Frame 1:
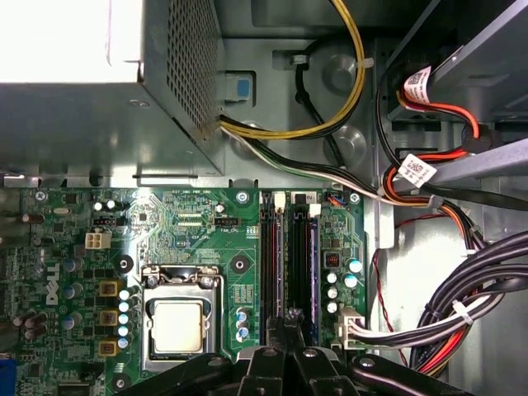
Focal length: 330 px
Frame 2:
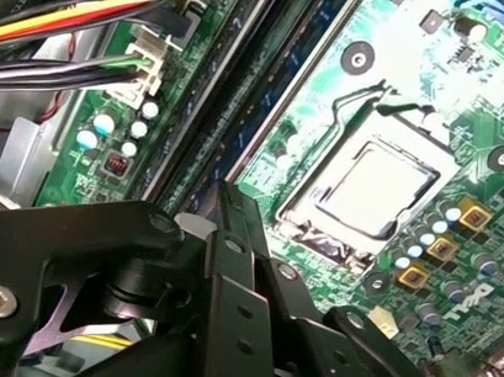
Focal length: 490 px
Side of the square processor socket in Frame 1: left.
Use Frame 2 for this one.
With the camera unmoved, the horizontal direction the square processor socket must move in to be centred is left.
